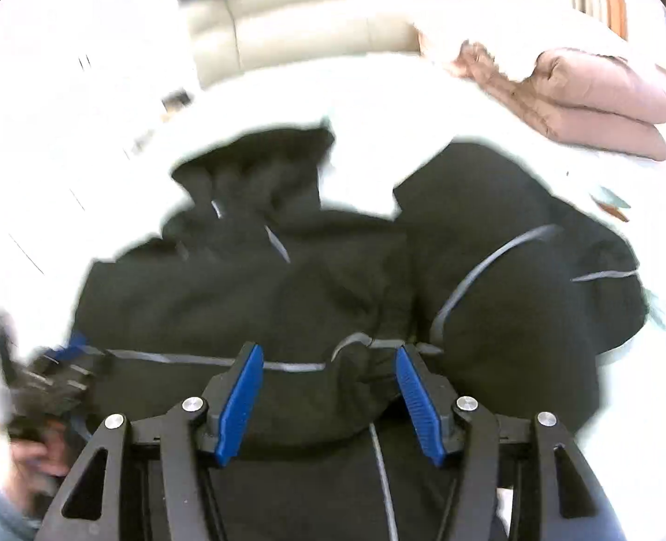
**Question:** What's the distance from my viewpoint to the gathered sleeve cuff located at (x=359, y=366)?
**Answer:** 19.1 cm

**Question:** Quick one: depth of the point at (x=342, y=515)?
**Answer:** 12.9 cm

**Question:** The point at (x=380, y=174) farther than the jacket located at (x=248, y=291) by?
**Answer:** 14.0 cm

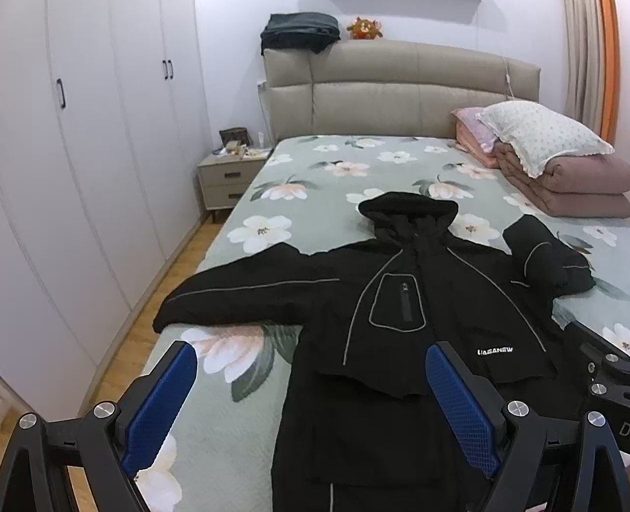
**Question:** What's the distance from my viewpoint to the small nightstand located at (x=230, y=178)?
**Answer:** 194.3 cm

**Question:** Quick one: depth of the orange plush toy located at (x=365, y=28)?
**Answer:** 159.7 cm

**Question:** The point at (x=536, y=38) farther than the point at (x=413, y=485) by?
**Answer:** 112.6 cm

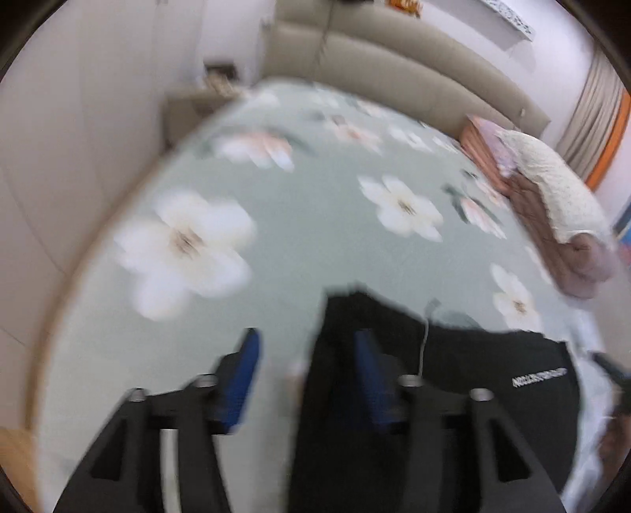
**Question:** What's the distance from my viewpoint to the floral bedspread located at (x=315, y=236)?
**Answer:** 36.2 cm

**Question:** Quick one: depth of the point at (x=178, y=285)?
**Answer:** 26.4 cm

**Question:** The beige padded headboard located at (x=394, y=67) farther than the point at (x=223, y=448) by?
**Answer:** 75.0 cm

